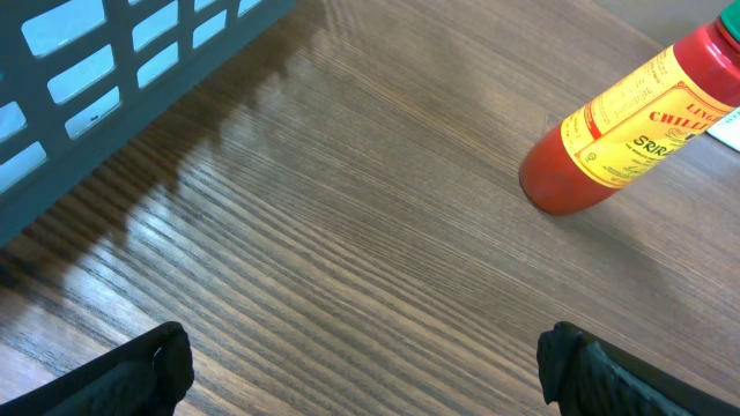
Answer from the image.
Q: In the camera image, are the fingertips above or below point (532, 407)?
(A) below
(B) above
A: (B) above
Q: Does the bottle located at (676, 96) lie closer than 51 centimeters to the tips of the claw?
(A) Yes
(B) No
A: (A) Yes
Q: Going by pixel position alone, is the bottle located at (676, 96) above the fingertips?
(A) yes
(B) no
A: (A) yes
